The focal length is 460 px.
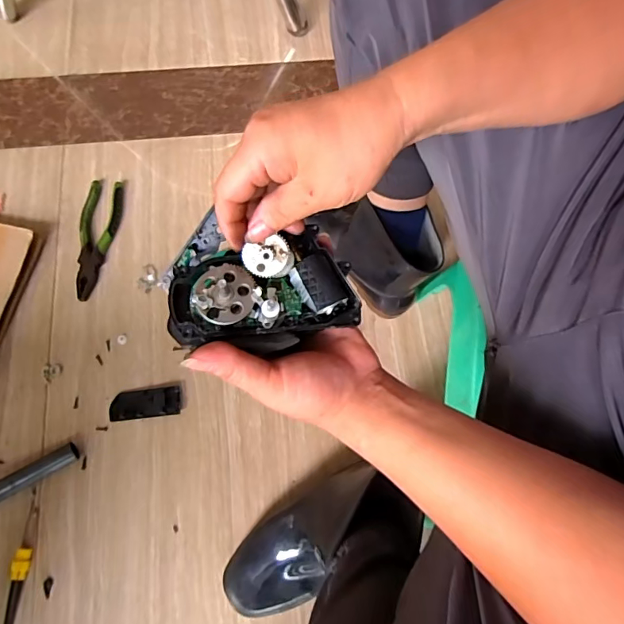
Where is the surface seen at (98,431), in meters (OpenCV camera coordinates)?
(-0.295, 0.164, 0.632)

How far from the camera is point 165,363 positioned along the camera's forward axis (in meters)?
0.660

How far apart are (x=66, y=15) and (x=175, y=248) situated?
0.541 metres

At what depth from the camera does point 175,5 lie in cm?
86.2

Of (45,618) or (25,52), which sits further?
(25,52)

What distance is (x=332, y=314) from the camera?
32.2 cm

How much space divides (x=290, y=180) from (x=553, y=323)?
211 millimetres

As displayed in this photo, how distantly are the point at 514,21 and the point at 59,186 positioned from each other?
0.704 metres

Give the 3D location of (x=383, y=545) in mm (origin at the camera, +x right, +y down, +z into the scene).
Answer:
(67, 219, 448)

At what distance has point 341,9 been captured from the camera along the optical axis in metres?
0.413

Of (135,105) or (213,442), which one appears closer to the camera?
(213,442)

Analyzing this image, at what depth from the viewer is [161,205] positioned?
0.730 meters

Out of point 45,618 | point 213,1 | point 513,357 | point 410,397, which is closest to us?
point 410,397

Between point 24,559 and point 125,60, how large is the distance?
80.7 centimetres

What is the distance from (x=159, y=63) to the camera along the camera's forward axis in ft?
2.696

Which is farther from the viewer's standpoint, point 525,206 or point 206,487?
point 206,487

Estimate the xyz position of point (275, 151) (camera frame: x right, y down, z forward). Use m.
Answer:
(-0.020, -0.090, 0.255)

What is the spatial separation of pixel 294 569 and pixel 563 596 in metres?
0.382

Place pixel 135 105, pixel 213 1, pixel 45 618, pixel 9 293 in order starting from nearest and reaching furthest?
pixel 45 618, pixel 9 293, pixel 135 105, pixel 213 1

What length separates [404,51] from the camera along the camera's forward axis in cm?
39.3

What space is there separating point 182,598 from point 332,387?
464mm

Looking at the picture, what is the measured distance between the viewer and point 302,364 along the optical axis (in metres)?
0.299

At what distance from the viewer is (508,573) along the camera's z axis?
26.0 cm
